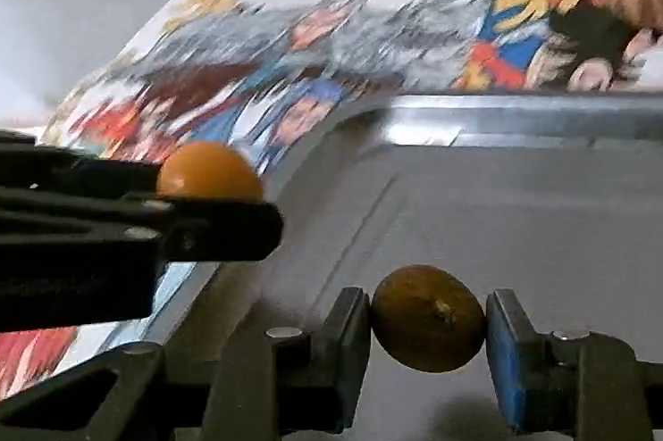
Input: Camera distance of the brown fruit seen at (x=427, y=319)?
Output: about 133 mm
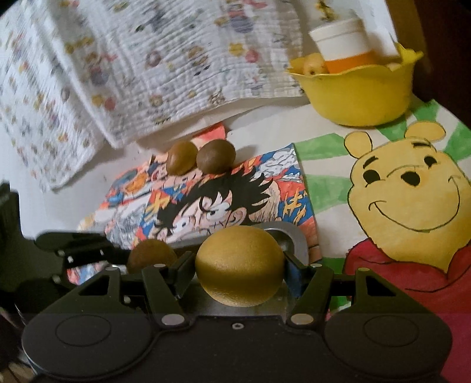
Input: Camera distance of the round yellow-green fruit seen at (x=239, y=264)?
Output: about 112 mm
